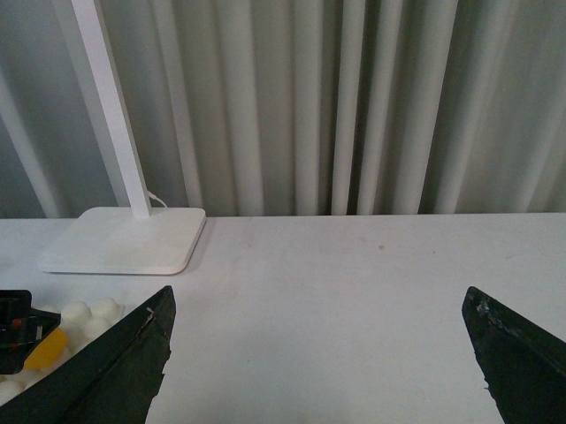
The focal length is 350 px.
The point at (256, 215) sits 63.2 centimetres from the camera.
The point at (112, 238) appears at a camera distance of 51.9 centimetres.
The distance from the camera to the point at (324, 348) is 36.1 centimetres.
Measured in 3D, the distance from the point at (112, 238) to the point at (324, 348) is 35.0 centimetres.
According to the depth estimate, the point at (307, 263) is 48.6 centimetres from the camera.
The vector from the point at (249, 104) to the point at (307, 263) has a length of 25.2 centimetres.
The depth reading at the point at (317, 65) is 49.3 centimetres.
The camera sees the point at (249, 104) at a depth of 53.0 centimetres.
